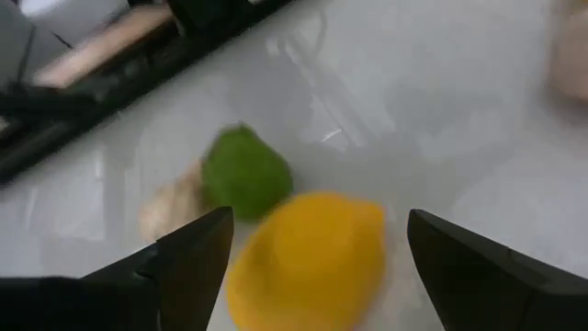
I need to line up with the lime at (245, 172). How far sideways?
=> Left 3.3 centimetres
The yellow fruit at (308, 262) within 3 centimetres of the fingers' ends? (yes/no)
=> Yes
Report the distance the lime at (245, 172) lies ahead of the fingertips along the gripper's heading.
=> 3.1 centimetres
